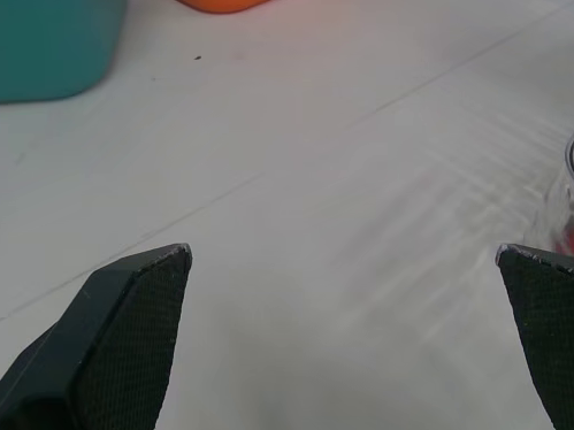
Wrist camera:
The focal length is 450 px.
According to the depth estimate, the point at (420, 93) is 37 cm from the camera.
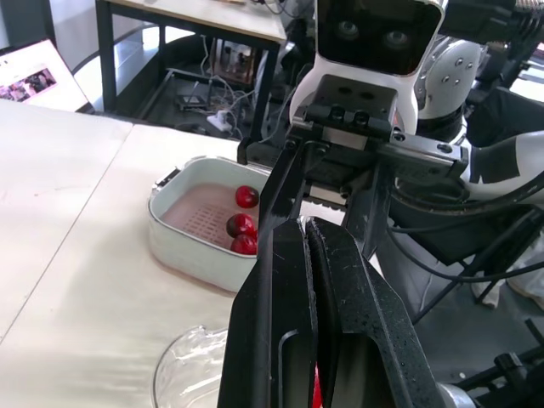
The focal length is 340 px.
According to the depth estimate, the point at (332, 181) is 17 cm from the camera.
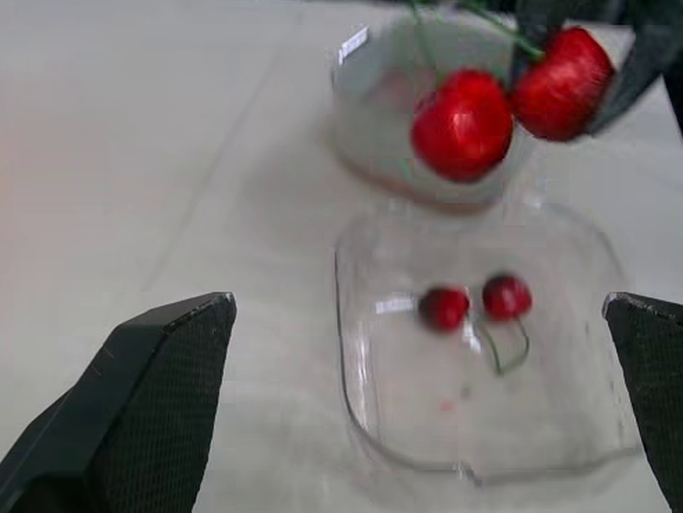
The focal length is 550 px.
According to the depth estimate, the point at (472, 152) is 14 cm from the camera.
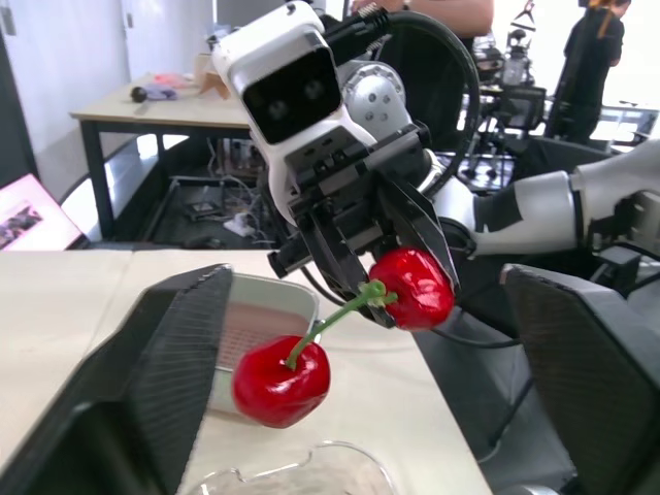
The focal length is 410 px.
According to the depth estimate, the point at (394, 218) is 18 cm from the camera.
